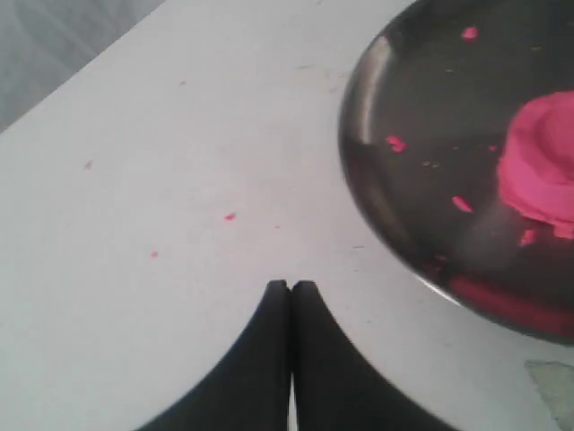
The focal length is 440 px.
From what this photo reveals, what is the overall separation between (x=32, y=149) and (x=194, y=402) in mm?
463

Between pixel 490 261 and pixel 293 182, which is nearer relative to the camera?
pixel 490 261

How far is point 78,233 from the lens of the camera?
1.212ft

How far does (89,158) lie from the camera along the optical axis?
412 millimetres

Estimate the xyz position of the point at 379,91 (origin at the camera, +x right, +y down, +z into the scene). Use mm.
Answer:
(66, -73, 312)

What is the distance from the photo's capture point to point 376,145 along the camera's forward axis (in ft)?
0.967

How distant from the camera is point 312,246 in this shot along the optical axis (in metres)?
0.288

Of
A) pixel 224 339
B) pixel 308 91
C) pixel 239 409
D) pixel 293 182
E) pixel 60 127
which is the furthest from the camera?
pixel 60 127

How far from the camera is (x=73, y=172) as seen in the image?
41.0cm

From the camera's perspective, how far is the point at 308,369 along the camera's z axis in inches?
3.02

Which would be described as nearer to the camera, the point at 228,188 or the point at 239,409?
the point at 239,409

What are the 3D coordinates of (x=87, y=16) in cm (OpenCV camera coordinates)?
(-23.6, -21.2, 53.2)

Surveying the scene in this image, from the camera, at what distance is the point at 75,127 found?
0.446 m

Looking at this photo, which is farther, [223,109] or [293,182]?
[223,109]

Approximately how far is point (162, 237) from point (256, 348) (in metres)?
0.269

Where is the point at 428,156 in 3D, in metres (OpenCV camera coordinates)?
(0.090, -0.024, 0.279)

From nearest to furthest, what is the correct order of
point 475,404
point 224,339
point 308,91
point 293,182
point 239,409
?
1. point 239,409
2. point 475,404
3. point 224,339
4. point 293,182
5. point 308,91

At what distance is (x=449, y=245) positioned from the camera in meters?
0.251

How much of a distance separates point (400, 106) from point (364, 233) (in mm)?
92

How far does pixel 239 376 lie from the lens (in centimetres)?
7.4

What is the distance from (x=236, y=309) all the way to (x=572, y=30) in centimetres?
27.7

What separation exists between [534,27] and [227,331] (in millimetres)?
281

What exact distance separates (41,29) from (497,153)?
1.637ft
